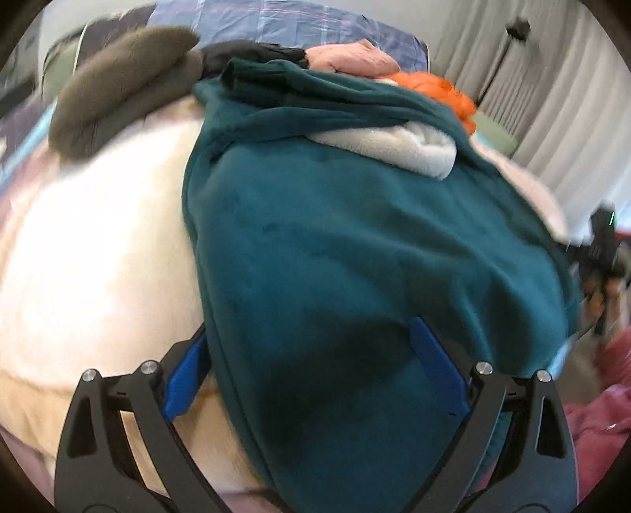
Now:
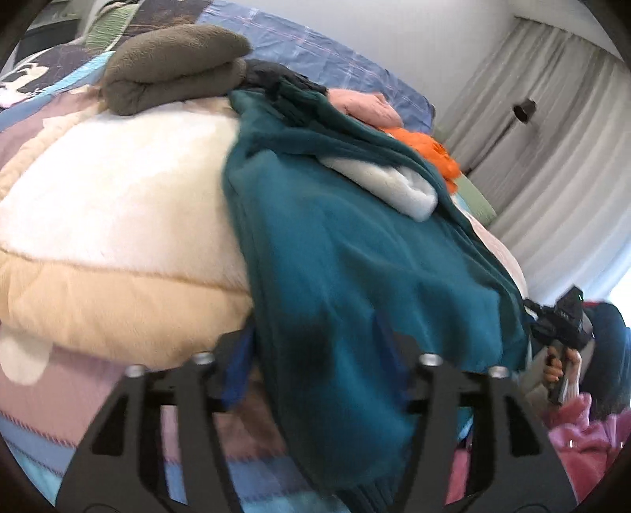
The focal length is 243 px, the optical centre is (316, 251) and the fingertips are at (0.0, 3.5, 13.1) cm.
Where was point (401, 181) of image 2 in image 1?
[410, 140]
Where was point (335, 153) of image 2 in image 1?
[321, 127]
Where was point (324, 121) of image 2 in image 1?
[300, 91]
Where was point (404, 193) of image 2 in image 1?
[416, 154]
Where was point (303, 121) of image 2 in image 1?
[274, 99]
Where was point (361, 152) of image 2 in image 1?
[354, 117]
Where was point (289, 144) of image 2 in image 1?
[260, 131]
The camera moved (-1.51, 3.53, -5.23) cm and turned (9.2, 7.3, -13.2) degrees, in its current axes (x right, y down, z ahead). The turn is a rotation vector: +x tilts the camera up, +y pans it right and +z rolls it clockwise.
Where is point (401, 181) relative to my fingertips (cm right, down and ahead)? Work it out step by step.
In image 1: (410, 140)
Lens distortion: too large to triangulate
Depth ≈ 29.6 cm
Right of the camera ≈ 11.2 cm
Down from the camera ≈ -9.1 cm
Offset = (right, down, depth) - fingertips = (11.2, -9.1, 29.6) - (0.0, 3.5, 13.1) = (11.2, -12.6, 16.5) cm
If I closed now, would that point be between the fingertips? no
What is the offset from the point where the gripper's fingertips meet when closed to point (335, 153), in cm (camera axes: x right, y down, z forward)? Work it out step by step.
In image 1: (321, 127)
Lens distortion: too large to triangulate
Depth ≈ 27.1 cm
Right of the camera ≈ 2.2 cm
Down from the camera ≈ -11.6 cm
Offset = (right, down, depth) - fingertips = (2.2, -11.6, 27.1) - (0.0, 3.5, 13.1) = (2.2, -15.1, 14.0) cm
If I closed now, would that point be between the fingertips? no
